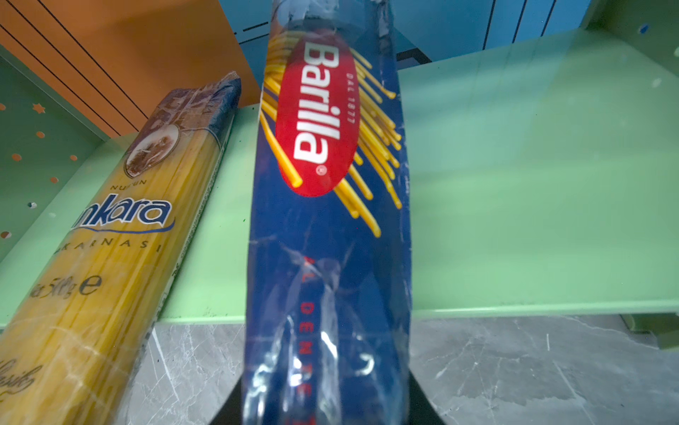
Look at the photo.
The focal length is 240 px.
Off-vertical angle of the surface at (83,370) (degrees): 45°
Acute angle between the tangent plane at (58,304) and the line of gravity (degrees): 85°
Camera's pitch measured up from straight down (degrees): 36°
